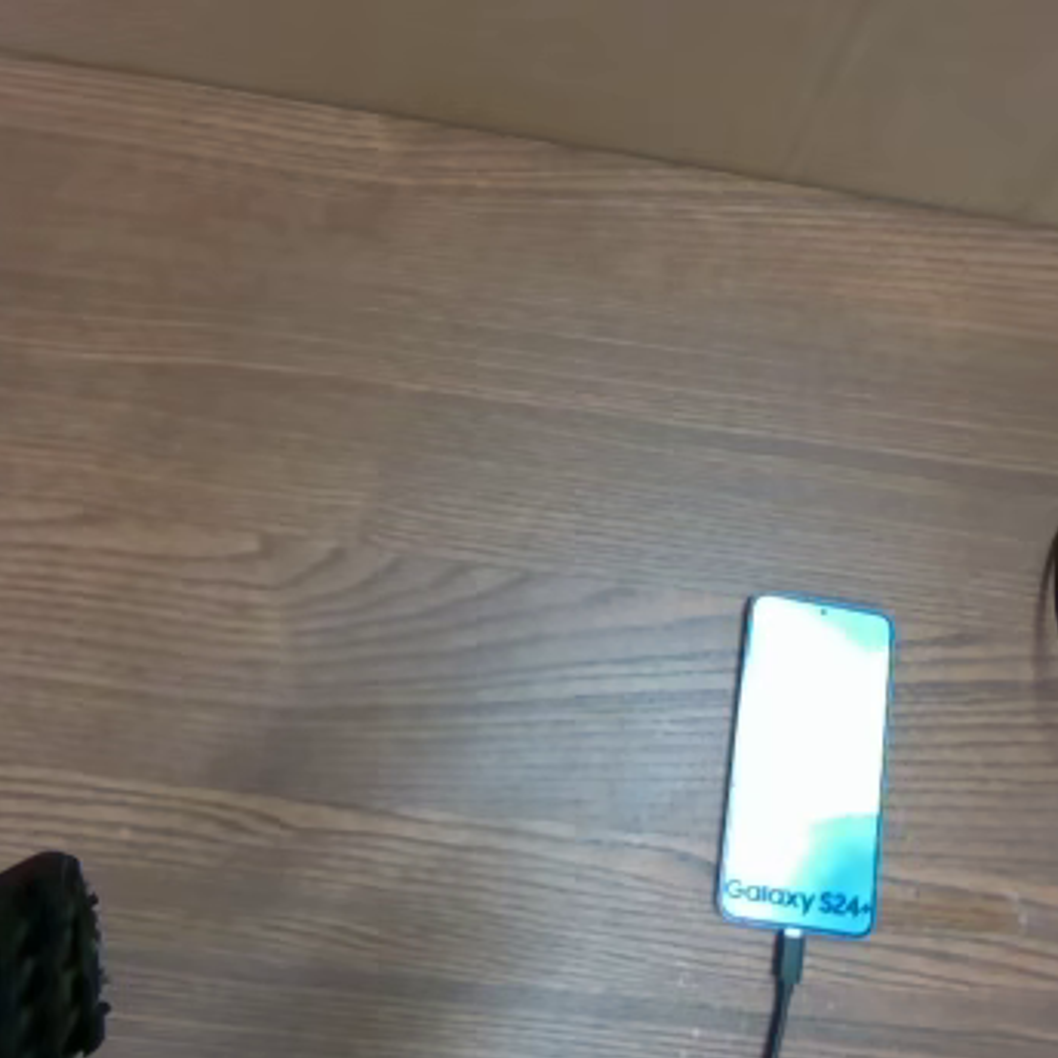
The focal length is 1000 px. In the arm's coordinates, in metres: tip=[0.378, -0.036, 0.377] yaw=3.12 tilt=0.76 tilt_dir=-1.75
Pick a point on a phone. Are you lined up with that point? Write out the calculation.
Phone: at (810, 721)
Going straight down, the gripper lands at: (449, 864)
Offset right in the picture ≈ 0.173 m
Offset up in the picture ≈ 0.069 m
Picture right, in the arm's axes = (cos(yaw), sin(yaw)) = (cos(3.12), sin(3.12)) = (-1.000, 0.022)
Picture up, in the arm's axes = (-sin(yaw), cos(yaw)) = (-0.022, -1.000)
Move = offset right × picture right + offset up × picture up = 0.173 × (-1.000, 0.022) + 0.069 × (-0.022, -1.000) = (-0.175, -0.065) m
New position = tip + move = (0.378, -0.036) + (-0.175, -0.065) = (0.203, -0.101) m
Distance to move = √((-0.175)² + (-0.065)²) = 0.187 m
Lined up (within 0.02 m)? 0.187 ≥ 0.02, so no
